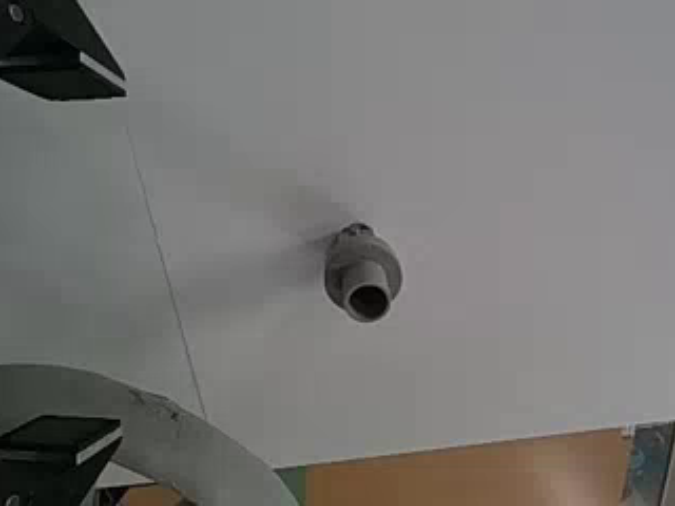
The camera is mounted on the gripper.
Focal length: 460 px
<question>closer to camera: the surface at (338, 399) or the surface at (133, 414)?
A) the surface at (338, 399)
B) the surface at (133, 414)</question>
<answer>B) the surface at (133, 414)</answer>
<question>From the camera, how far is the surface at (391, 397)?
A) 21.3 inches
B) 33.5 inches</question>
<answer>A) 21.3 inches</answer>
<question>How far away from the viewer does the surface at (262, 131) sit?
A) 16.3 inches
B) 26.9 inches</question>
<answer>A) 16.3 inches</answer>
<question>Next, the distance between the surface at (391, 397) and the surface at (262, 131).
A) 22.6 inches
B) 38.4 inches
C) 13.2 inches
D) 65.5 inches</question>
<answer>C) 13.2 inches</answer>
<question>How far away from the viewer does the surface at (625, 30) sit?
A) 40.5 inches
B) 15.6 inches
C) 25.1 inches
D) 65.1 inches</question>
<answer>B) 15.6 inches</answer>
